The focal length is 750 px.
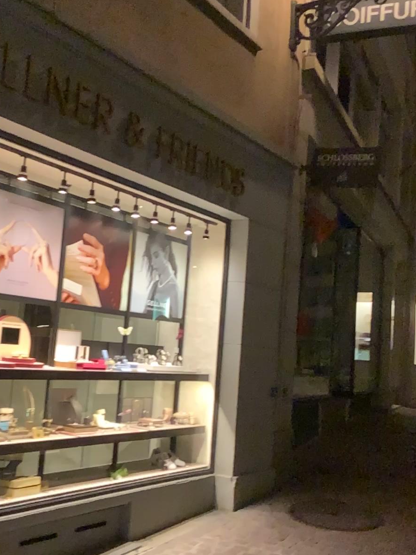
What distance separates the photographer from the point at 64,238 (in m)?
4.85

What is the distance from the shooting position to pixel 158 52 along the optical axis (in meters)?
4.88

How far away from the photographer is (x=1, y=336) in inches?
174

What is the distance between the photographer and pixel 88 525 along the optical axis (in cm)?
454

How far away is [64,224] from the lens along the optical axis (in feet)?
16.0

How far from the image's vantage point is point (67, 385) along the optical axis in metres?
4.95

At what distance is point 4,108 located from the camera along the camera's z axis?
11.9 ft

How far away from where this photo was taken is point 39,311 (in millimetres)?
4705

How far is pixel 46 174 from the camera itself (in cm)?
440

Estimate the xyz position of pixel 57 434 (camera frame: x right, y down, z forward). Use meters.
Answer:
(-0.93, 0.97, 4.58)
